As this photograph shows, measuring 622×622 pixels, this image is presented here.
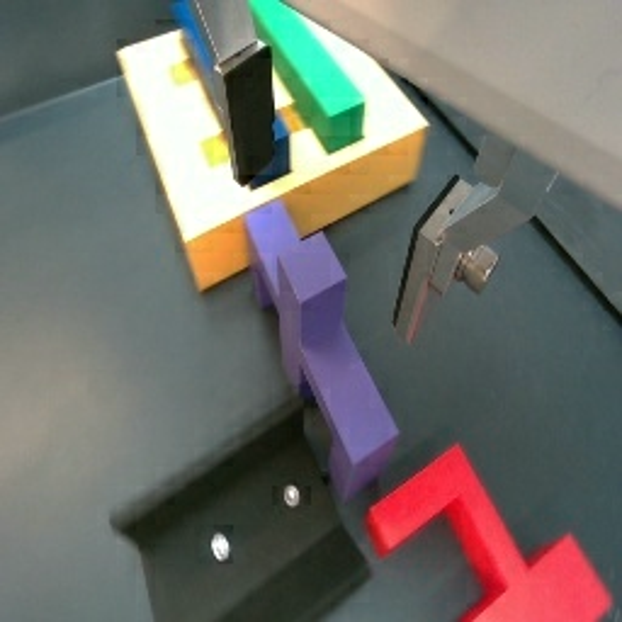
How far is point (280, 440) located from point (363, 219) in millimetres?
190

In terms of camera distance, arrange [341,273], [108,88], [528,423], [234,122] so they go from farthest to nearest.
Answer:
[108,88] > [528,423] > [341,273] > [234,122]

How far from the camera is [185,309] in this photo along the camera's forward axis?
323 millimetres

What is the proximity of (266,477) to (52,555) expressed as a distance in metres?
0.141

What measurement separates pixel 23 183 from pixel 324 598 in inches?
16.29

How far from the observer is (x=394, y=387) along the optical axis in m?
0.294

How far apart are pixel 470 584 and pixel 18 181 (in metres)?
0.487

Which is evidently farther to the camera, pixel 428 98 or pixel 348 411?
pixel 428 98

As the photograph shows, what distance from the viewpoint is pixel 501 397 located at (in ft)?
0.955

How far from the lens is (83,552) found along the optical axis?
242mm

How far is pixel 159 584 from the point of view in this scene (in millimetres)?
230

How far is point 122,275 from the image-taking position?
33.7cm

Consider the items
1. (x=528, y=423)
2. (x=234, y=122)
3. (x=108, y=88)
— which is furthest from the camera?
(x=108, y=88)

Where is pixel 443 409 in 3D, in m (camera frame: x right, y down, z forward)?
(0.106, 0.056, 0.287)

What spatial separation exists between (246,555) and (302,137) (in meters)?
0.254

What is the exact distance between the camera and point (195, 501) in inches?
9.43

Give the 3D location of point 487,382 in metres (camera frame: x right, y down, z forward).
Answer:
(0.144, 0.043, 0.296)

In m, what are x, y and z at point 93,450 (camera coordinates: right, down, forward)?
(-0.151, 0.076, 0.271)

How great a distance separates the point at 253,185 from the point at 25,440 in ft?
0.726

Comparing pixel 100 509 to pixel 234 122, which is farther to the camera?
pixel 100 509

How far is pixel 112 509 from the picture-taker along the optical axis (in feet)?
0.832

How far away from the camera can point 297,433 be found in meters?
0.260

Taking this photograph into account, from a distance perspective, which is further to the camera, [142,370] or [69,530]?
[142,370]
